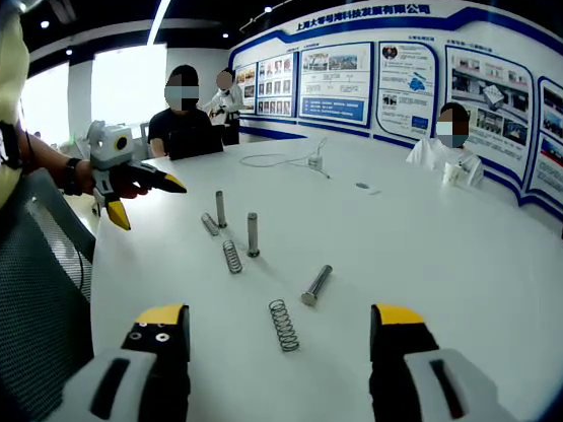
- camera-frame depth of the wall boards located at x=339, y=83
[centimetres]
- It's roughly 221.5 centimetres from the lens.
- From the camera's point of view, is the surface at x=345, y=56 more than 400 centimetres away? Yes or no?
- no
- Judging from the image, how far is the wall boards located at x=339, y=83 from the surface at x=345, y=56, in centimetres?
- Around 37.7 centimetres, point to point.
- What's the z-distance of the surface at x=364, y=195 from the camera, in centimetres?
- Estimated at 47.5 centimetres.
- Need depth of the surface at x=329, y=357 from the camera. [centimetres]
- 14.8 centimetres.
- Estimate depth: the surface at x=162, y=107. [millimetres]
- About 3576 millimetres.
